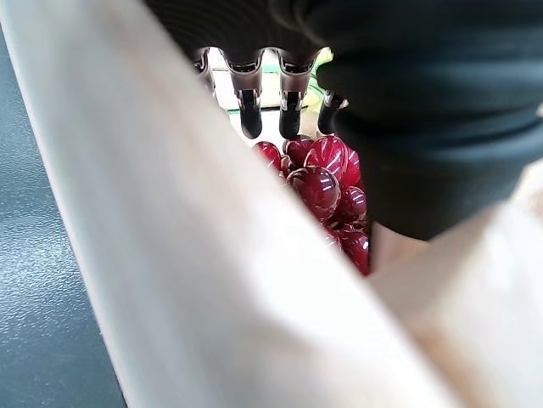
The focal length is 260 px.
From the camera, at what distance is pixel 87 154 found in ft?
0.27

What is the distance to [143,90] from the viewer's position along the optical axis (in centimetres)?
7.7

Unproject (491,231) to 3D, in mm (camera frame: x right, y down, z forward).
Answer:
(58, 4, 71)

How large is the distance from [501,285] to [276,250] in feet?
0.19

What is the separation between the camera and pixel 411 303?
7.2cm

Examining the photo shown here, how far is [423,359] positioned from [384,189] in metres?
0.05

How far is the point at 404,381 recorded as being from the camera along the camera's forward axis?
60 mm

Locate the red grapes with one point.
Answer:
(318,183)

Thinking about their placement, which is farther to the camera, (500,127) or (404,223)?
(404,223)

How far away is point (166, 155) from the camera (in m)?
0.07

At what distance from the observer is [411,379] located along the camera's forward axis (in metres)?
0.06

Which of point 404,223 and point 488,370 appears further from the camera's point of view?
point 404,223

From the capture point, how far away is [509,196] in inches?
2.89

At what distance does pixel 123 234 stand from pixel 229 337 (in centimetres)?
4.2

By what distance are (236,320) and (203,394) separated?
1.9cm

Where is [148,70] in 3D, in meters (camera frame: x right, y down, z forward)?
(-0.037, -0.043, 0.078)

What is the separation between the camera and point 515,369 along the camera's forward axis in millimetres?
60
